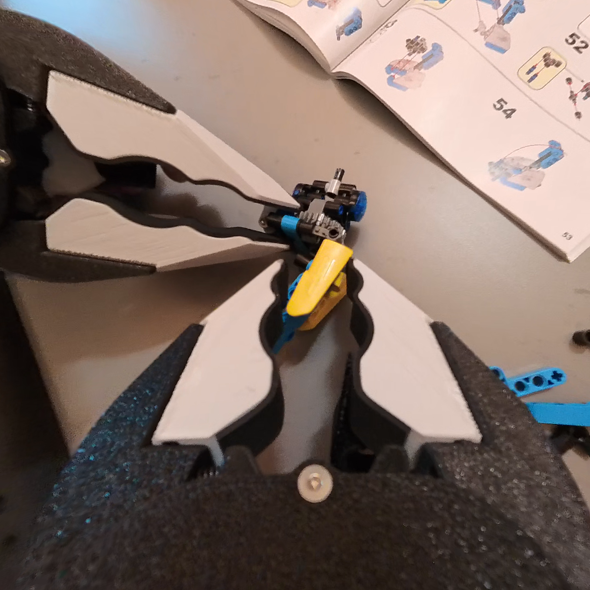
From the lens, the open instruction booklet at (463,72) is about 6.4 inches away.
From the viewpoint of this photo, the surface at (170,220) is 5.7 inches away.
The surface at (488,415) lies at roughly 2.5 inches from the camera.
